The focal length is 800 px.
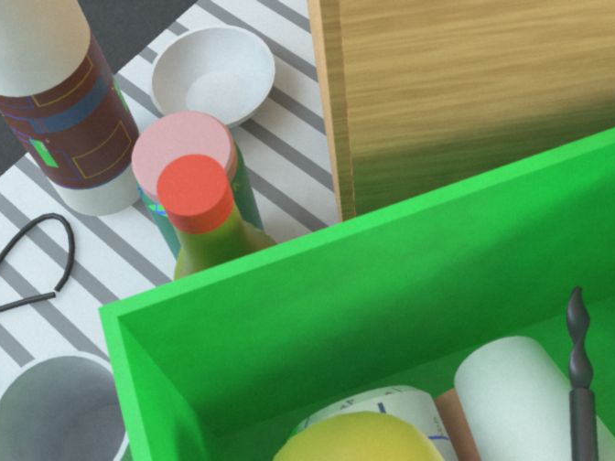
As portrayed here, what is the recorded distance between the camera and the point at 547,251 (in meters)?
0.42

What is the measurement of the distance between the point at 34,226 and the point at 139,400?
1.088ft

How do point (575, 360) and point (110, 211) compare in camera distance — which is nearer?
point (575, 360)

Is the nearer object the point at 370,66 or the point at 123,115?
the point at 370,66

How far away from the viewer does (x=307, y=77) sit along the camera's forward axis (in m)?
0.65

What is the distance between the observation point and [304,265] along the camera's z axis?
1.119 feet

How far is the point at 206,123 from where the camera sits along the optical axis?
45.3 centimetres

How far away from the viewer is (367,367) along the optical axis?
49.2cm

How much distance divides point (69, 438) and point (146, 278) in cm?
12.2

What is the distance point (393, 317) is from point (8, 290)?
11.94 inches

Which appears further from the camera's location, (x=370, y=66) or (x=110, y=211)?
(x=110, y=211)

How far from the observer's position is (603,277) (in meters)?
0.49

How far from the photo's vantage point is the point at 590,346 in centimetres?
52.2

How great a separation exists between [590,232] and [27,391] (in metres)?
0.32

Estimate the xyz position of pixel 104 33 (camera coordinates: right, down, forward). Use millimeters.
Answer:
(-401, -390, 1579)

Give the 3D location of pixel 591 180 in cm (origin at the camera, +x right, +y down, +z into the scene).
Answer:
(12.7, -2.2, 36.5)

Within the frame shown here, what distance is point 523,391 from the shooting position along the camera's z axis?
15.38 inches
